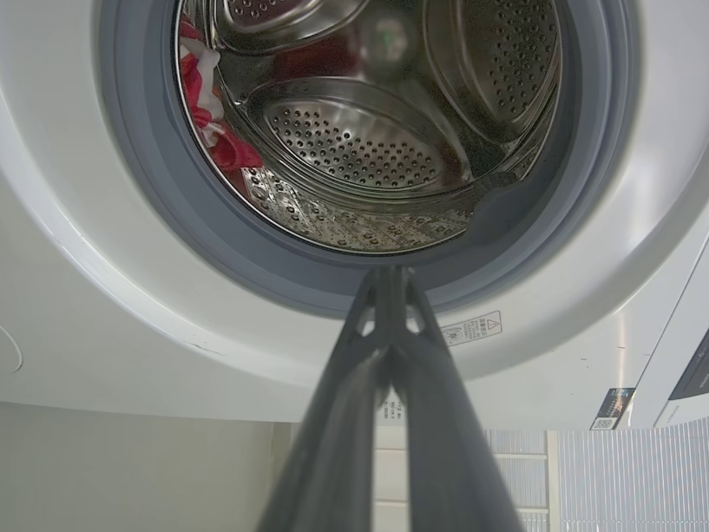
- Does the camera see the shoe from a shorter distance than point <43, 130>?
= not in this picture
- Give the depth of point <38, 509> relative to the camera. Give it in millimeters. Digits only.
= 627
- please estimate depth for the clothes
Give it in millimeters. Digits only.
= 463
